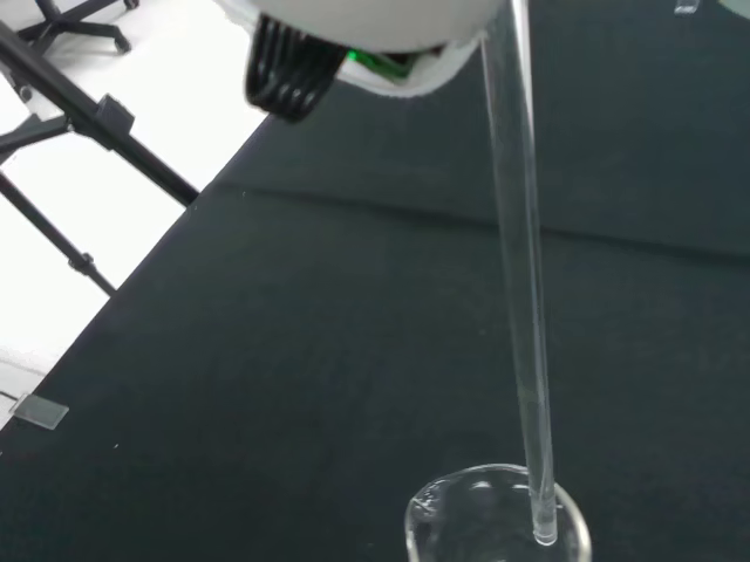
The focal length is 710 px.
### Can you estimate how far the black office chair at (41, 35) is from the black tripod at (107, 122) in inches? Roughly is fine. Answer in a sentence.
Between the black tripod at (107, 122) and the black office chair at (41, 35), the distance is 95 in.

